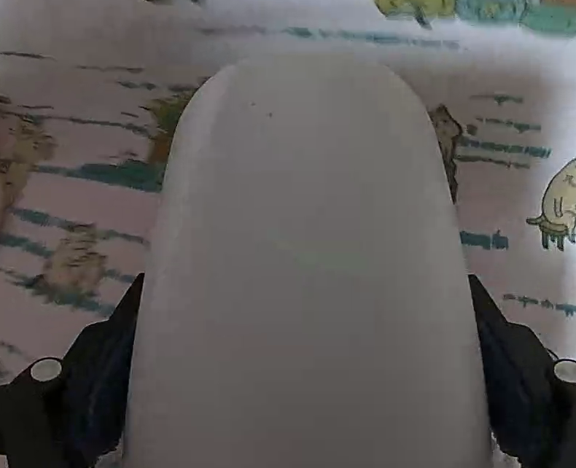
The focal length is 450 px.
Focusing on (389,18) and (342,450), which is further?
(389,18)

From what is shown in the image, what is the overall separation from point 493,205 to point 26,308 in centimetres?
19.4

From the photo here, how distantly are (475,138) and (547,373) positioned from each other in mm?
86

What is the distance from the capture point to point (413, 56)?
0.364ft

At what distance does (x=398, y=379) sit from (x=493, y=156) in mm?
97

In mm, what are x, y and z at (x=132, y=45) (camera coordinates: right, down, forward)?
(-51, -58, 128)

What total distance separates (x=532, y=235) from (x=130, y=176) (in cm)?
16.9

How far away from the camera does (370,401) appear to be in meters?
0.075

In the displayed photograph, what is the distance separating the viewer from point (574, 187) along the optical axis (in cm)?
14.0

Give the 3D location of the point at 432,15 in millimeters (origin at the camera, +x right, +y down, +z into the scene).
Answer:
(36, -53, 97)

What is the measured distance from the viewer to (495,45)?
100mm

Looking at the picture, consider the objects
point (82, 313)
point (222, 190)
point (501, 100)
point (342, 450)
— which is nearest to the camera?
point (342, 450)

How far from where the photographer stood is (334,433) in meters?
0.072

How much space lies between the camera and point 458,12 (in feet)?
0.309

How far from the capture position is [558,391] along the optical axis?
0.071m

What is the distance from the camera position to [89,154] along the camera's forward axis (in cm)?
19.2

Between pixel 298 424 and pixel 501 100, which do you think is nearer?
pixel 298 424

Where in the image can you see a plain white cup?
(308, 325)
